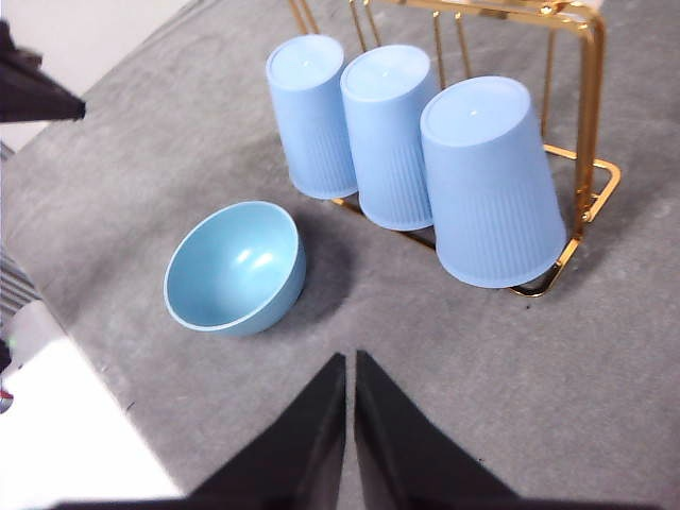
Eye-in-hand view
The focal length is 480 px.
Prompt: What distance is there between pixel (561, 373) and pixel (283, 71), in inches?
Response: about 10.7 in

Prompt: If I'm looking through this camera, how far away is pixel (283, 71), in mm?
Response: about 333 mm

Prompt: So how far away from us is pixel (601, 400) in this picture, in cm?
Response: about 28.8 cm

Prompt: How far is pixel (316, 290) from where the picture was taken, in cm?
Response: about 40.7 cm

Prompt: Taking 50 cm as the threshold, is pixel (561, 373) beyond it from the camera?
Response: nope

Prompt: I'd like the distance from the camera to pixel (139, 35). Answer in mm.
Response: about 809 mm

